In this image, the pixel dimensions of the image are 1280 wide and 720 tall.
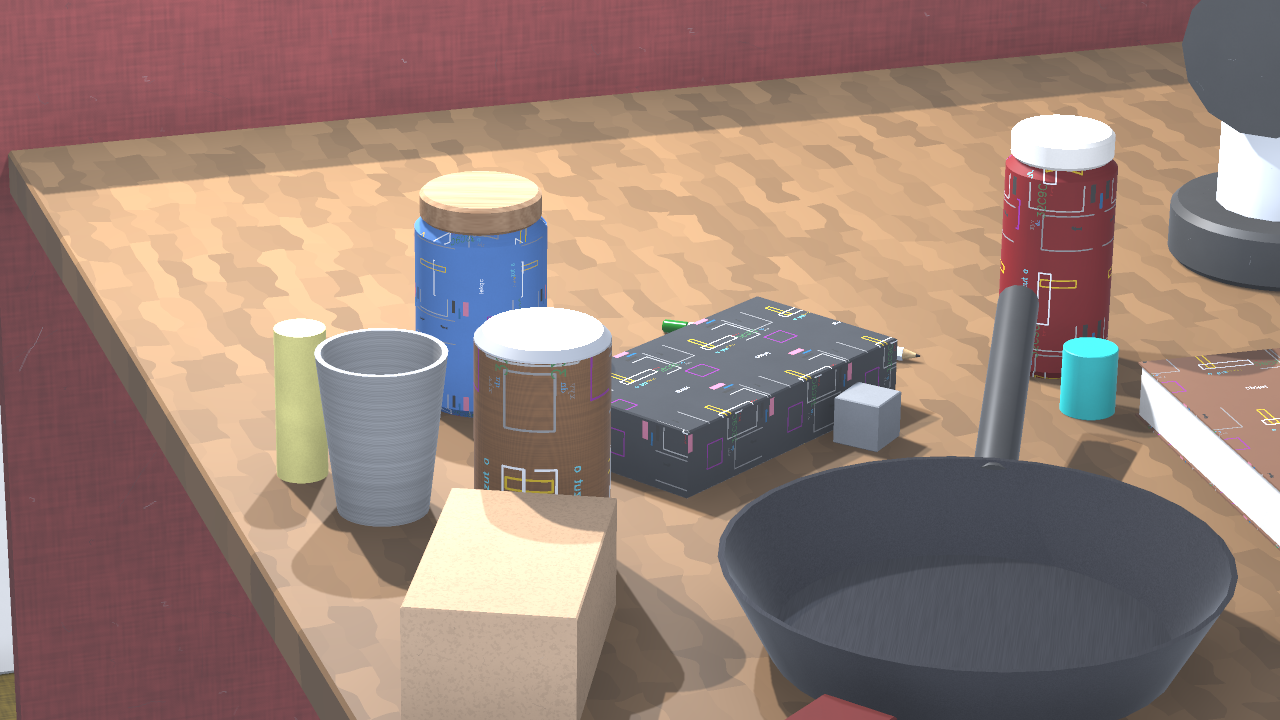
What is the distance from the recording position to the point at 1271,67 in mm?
2211

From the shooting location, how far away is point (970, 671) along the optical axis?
1.68 meters

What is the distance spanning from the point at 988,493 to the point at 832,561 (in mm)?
88

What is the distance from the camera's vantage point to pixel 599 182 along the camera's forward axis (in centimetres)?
241.6

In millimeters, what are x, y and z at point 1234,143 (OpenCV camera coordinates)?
(348, -127, 2260)

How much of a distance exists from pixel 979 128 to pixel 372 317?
0.52 metres

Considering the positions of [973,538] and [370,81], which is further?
[370,81]

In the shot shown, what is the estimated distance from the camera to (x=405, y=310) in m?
2.20

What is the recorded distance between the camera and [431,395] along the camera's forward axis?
1.90 metres

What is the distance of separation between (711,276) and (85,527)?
53.7 cm

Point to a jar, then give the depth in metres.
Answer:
(475, 264), 2.017 metres

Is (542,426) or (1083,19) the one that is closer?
(542,426)

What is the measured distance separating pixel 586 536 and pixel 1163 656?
0.27 metres

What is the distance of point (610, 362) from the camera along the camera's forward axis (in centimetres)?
184.1

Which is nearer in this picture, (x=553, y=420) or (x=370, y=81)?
(x=553, y=420)

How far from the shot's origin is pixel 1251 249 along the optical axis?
224.1 cm

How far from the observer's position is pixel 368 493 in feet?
6.28

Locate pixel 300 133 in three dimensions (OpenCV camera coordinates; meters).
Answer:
(-0.220, -0.147, 2.499)
